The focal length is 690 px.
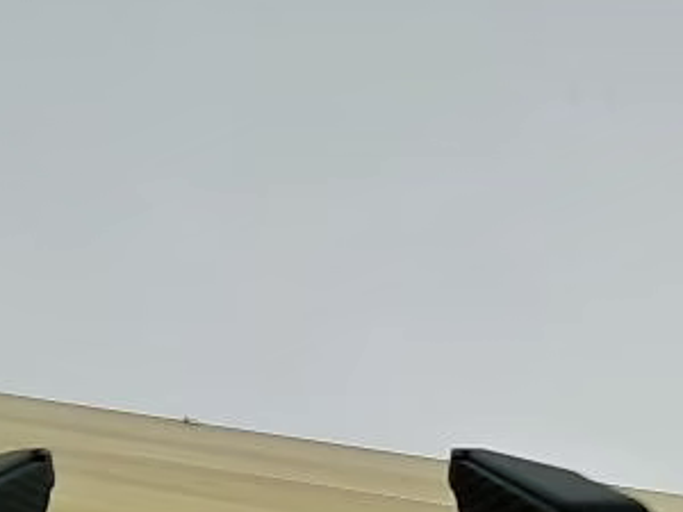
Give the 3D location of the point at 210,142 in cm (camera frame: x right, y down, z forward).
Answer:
(-13.3, -11.2, 72.3)

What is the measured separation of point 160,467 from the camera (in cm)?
53.3

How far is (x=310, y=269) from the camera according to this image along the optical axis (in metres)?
0.71

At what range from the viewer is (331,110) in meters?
0.71

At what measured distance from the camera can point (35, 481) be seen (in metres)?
0.09

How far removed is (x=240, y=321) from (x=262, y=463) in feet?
0.56

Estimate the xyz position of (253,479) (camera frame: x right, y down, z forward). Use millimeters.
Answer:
(-71, 182, 545)

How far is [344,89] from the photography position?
0.71 m

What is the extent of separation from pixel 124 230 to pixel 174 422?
0.21 m

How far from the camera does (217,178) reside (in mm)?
723

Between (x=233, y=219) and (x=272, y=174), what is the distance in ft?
0.19

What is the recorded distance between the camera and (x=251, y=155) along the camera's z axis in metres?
0.72

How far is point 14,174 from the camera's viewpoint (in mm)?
741

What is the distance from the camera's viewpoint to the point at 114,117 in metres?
0.73

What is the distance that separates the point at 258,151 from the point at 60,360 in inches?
12.31

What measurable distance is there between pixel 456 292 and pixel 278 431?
0.757 feet

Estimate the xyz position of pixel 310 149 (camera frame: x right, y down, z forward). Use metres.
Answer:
(-0.032, -0.101, 0.715)

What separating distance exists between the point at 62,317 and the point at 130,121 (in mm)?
219
